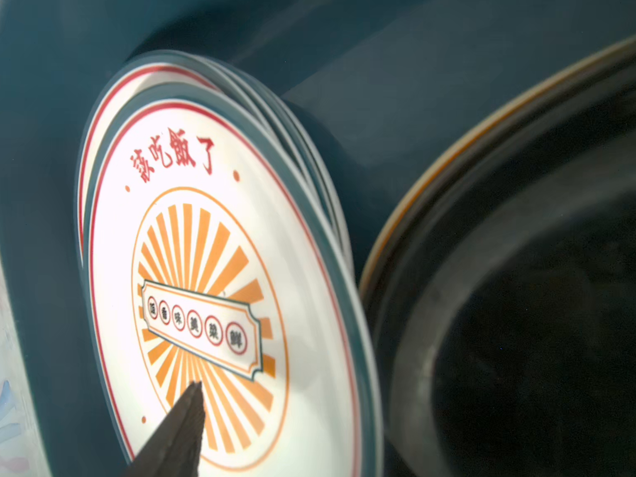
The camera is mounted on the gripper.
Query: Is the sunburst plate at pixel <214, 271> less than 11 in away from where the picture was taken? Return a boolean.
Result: True
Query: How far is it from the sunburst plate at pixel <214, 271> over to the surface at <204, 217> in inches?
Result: 0.8 in
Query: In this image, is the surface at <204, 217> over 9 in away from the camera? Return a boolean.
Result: False
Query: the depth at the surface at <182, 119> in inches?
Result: 3.8 in
